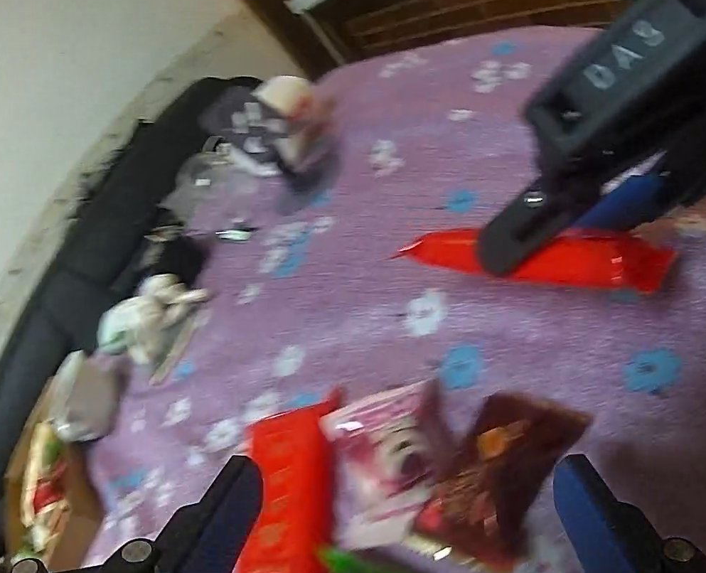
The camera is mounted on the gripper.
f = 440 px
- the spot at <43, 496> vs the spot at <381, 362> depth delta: 0.150 meters.
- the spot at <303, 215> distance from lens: 0.387 meters.
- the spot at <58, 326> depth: 1.145 meters.
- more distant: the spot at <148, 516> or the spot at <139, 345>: The spot at <139, 345>.
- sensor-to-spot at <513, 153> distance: 0.269 meters.
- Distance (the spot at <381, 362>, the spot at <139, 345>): 0.260 meters.
